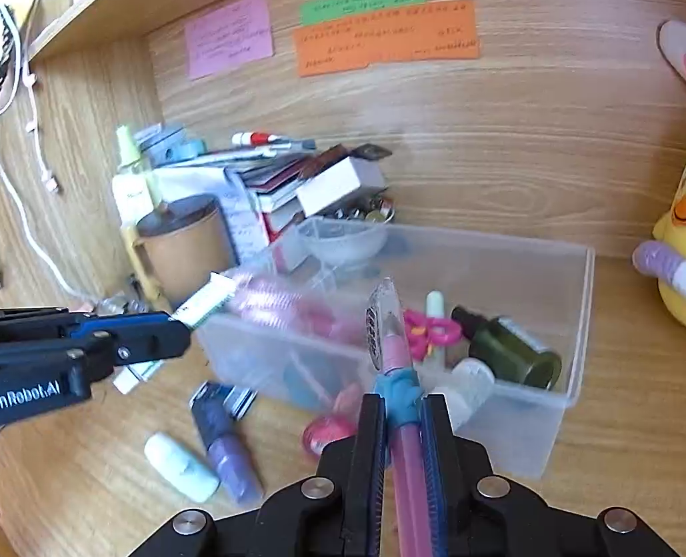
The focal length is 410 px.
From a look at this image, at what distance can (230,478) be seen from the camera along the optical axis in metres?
0.220

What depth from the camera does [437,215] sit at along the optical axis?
45.3 centimetres

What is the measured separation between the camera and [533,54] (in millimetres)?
321

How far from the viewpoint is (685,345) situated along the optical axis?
0.244 m

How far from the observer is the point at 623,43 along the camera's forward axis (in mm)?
269

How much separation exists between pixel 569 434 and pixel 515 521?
193 millimetres

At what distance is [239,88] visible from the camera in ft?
1.603

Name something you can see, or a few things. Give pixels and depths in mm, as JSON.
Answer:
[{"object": "pink brush", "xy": [406, 438], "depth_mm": 106}]

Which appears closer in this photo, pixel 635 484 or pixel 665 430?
pixel 635 484

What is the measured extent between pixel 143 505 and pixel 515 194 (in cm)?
43.6

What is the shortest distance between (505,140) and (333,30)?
223 millimetres

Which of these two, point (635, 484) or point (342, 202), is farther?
point (342, 202)

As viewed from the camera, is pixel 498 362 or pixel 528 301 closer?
pixel 498 362

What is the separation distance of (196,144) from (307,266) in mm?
292

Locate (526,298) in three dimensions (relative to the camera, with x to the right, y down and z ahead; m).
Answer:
(0.148, 0.015, 0.310)

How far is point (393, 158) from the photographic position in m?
0.446

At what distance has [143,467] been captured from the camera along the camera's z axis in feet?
0.840

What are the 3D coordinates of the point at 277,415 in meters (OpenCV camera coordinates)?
(-0.049, 0.097, 0.284)
